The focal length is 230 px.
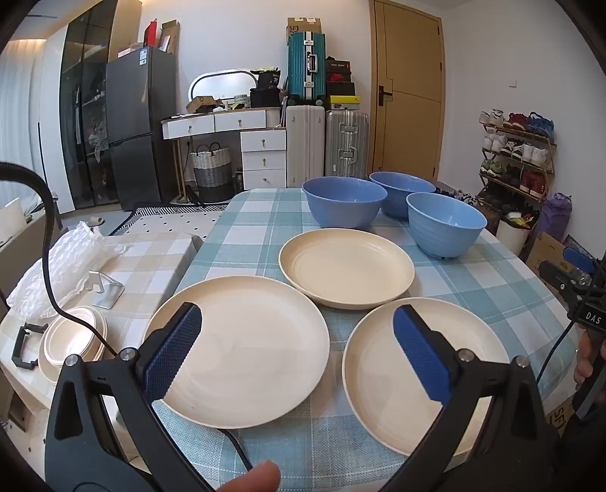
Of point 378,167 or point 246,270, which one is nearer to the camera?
point 246,270

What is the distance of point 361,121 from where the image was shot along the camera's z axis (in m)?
1.934

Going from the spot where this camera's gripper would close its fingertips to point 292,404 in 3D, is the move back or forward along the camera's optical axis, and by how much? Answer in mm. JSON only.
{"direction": "forward", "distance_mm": 53}

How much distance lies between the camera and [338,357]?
0.847 ft

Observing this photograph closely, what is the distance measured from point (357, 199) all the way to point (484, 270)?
1.267 ft

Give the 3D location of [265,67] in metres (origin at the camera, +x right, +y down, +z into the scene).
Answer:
(-0.350, -1.890, 2.092)

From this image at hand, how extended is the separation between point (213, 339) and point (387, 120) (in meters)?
3.050

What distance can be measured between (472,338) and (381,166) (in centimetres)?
295.6

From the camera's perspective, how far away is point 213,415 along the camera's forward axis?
6.92 inches

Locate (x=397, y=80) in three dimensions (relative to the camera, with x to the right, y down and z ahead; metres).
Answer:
(1.277, -1.955, 2.243)

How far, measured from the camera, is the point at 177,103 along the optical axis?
225.3 cm

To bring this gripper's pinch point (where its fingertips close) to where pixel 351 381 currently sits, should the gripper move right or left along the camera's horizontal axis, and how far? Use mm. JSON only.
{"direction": "right", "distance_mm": 57}

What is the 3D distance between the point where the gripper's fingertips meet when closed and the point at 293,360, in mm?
165

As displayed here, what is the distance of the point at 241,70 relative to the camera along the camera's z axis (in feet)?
6.740

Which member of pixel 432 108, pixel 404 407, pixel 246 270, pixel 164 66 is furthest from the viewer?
pixel 432 108

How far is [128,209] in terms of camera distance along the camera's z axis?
2.305 m

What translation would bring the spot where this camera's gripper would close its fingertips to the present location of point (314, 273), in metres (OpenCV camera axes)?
(0.032, 0.034, 0.279)

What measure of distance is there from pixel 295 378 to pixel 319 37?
2350 millimetres

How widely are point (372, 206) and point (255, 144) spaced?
1811 millimetres

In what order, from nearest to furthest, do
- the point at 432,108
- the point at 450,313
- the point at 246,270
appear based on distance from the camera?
the point at 450,313, the point at 246,270, the point at 432,108

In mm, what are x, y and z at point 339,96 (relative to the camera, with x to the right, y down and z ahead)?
(408, -1326, 1905)

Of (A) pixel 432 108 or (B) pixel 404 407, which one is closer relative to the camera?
(B) pixel 404 407

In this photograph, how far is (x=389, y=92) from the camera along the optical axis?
2.341m

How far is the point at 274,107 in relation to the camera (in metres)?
1.885

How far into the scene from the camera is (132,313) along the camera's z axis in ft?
1.364

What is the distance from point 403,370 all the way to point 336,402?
9.4 cm

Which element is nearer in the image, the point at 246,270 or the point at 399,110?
the point at 246,270
